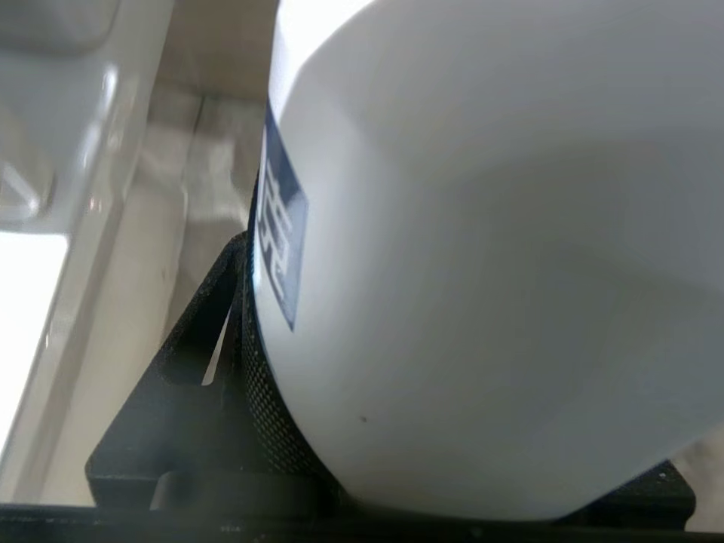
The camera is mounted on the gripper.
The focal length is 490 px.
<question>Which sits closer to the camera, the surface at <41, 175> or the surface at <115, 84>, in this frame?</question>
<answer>The closer one is the surface at <41, 175>.</answer>
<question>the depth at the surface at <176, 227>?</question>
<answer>Close to 66 centimetres.</answer>
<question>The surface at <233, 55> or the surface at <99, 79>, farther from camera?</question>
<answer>The surface at <233, 55> sits farther back.</answer>
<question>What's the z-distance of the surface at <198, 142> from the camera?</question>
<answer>I'd estimate 71 centimetres.</answer>
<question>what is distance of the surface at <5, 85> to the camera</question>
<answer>22 centimetres from the camera.</answer>
